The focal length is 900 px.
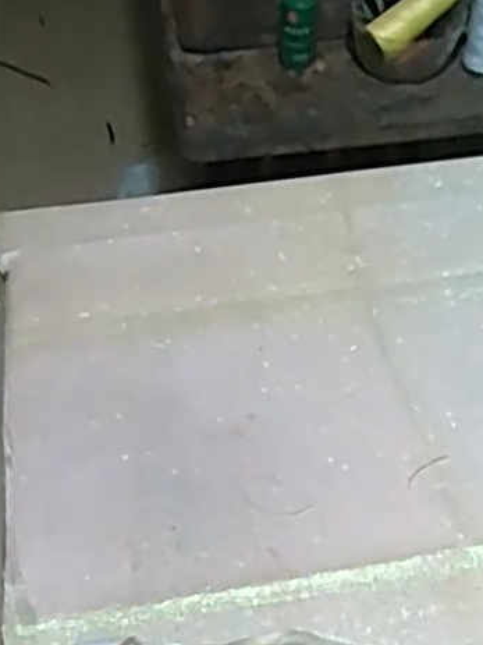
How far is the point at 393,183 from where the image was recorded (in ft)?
2.92

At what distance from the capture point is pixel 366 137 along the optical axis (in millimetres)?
976

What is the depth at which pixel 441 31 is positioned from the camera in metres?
0.98

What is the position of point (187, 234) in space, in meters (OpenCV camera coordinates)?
(-0.050, -0.078, 0.845)

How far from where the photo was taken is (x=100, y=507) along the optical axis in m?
0.66

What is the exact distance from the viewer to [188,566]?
624 mm

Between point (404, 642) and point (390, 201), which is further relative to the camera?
point (390, 201)

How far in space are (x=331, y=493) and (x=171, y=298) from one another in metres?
0.24

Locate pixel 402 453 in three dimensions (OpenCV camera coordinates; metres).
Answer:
(0.123, 0.101, 0.686)

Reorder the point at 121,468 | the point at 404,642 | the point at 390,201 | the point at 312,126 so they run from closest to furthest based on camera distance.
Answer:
the point at 404,642
the point at 121,468
the point at 390,201
the point at 312,126

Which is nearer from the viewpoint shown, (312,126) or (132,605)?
(132,605)

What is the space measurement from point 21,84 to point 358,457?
6.509 feet

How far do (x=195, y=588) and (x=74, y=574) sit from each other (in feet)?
0.29

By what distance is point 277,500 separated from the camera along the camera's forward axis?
66.1 cm

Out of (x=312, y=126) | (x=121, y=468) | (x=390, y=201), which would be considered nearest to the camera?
(x=121, y=468)

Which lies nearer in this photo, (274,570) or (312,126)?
(274,570)

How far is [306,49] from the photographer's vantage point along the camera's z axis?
1.00m

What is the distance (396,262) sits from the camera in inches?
32.31

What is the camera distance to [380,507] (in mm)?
654

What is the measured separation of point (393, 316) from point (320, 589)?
265 mm

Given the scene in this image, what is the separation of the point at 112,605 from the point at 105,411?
0.17 metres

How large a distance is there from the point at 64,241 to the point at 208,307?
15.5cm

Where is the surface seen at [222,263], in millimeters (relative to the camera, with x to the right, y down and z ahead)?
(-18, -50, 821)
